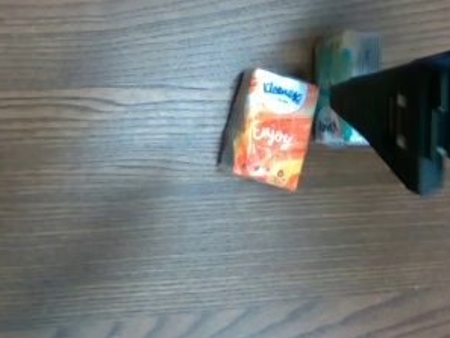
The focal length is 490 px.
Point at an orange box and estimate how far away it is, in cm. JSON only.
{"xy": [273, 109], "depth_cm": 33.6}
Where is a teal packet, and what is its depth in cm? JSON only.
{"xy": [347, 52], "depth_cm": 32.3}
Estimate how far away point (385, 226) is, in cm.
37.2
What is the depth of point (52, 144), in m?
0.340
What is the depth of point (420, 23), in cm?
38.8
